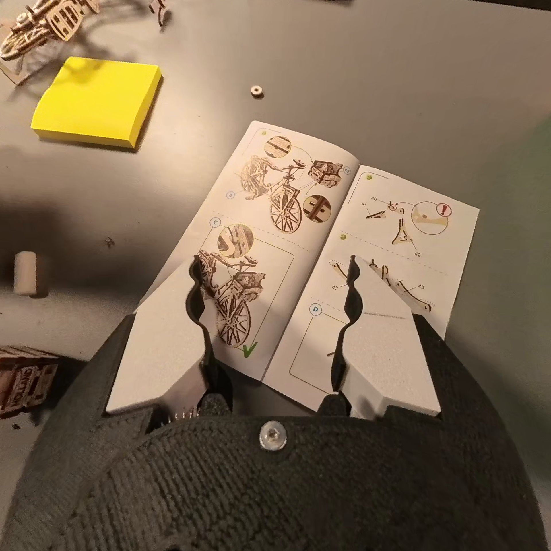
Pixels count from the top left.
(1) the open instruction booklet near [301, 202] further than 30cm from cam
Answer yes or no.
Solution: No.
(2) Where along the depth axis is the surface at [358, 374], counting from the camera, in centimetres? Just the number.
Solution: 6.6
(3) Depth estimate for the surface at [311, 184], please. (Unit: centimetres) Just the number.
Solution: 16.5
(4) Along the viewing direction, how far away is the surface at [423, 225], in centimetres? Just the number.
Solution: 15.8
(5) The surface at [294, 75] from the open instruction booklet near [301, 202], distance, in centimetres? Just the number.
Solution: 12.3
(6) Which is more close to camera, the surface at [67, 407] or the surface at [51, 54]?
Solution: surface at [67, 407]
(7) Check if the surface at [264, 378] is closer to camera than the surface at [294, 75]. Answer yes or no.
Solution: Yes.
